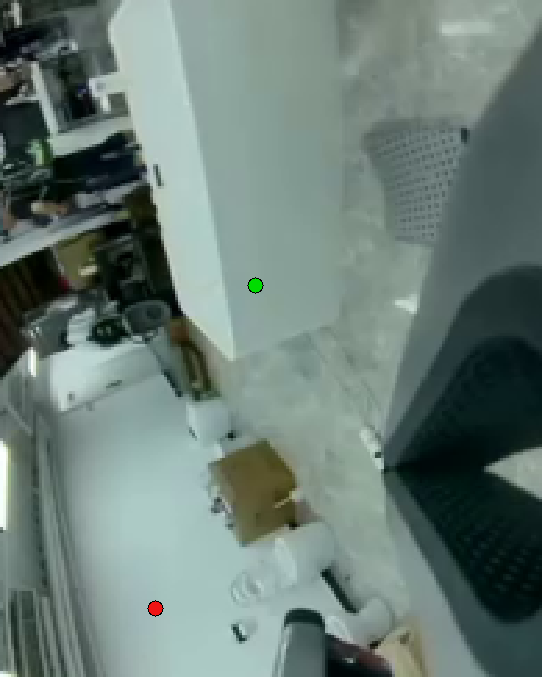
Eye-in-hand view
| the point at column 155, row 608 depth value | 2.45 metres |
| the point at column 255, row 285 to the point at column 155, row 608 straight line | 2.97 metres |
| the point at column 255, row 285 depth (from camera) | 1.41 metres |
